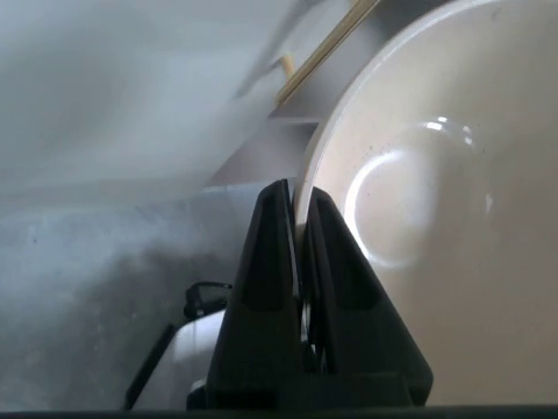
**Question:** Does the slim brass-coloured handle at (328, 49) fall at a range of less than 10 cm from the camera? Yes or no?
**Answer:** no

